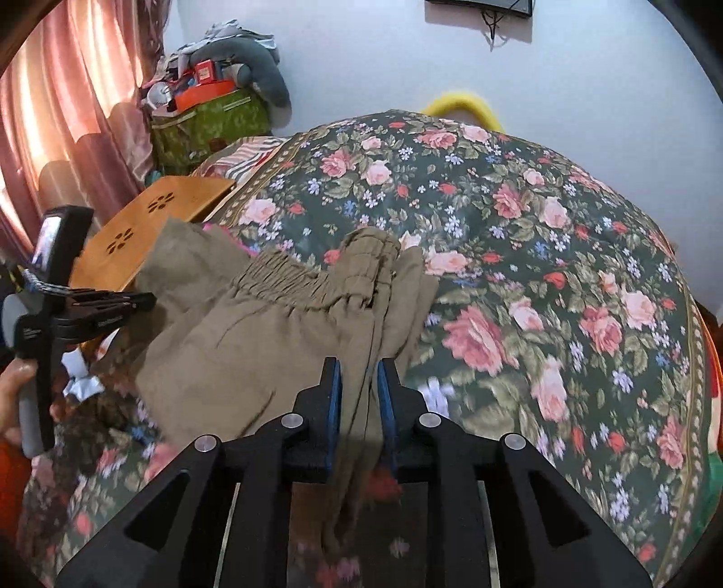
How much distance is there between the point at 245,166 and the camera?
0.63 meters

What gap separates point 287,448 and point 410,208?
0.34 meters

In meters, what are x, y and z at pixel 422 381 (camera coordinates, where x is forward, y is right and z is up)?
(0.146, 0.038, -0.045)

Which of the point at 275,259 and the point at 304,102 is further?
the point at 304,102

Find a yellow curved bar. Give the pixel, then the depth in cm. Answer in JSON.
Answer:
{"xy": [460, 102], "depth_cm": 85.8}

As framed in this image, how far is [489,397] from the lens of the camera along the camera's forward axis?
13.6 cm

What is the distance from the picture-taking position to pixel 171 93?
37.80 inches

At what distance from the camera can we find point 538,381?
149 mm

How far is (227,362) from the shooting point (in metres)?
0.17

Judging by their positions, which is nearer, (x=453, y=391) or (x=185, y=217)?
(x=453, y=391)

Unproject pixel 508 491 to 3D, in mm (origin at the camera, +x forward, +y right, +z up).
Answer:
(49, 38, -47)

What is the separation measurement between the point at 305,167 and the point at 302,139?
0.12 m

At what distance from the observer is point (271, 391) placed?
5.88 inches

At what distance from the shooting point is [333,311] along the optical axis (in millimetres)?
167

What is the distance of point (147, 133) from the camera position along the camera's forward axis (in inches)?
41.28

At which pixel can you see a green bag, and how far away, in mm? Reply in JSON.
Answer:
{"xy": [208, 121], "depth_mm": 942}

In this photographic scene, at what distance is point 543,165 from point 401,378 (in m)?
0.42

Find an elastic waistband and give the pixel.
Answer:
(289,276)

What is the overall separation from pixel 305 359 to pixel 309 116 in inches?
56.75

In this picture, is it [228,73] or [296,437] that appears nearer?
[296,437]

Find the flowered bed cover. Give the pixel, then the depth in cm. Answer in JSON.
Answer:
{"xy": [519, 225], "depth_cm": 31.1}
